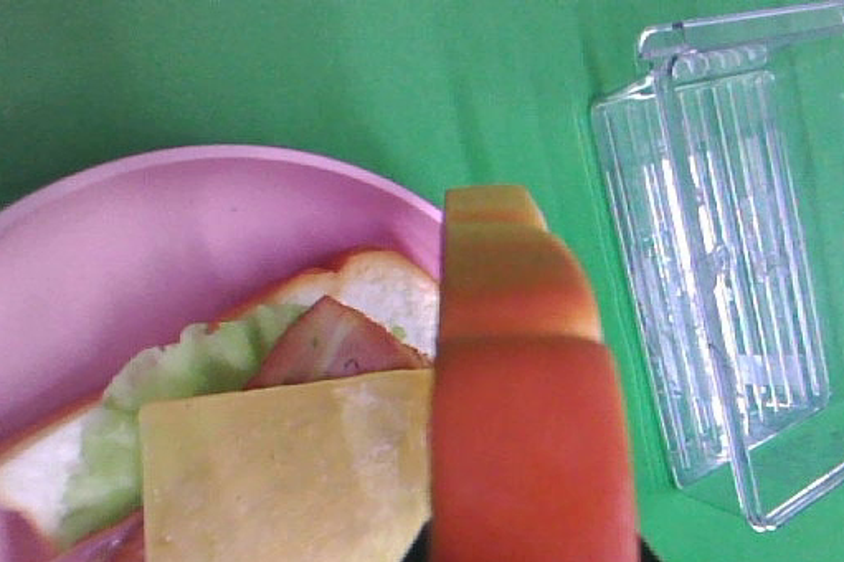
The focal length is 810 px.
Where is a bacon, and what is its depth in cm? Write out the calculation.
Location: (332, 342)
Endpoints: (328, 296), (338, 378)
Size in pixels = sqrt((338 - 328)^2 + (378 - 296)^2) = 83 px
Physical size ≈ 2.4 cm
Distance = focal length * physical size / size in pixels = 810 * 2.4 / 83 = 23.4 cm
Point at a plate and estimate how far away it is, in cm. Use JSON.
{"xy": [141, 247], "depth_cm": 22.5}
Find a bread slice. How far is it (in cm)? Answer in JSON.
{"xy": [377, 281], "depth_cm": 25.2}
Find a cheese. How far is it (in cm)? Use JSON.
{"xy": [288, 491], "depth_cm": 22.6}
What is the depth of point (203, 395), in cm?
21.7
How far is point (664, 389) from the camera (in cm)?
35.7
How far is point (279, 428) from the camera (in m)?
0.224
